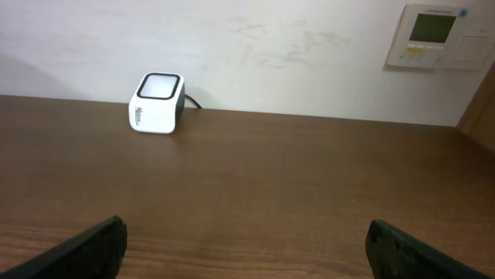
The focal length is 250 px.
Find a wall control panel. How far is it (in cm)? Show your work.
Position in the image: (434, 35)
Edge pixels: (396, 34), (460, 39)
Apparent size = √((460 - 396)² + (39 - 34)²) = 64 px
True size ≈ 14.9 cm
Distance = focal length × true size / apparent size = 250 × 14.9 / 64 = 58.2 cm
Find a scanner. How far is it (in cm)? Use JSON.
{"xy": [157, 102], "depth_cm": 47.8}
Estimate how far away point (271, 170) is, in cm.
42.0
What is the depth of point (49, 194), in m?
0.34
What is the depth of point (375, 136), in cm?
56.7
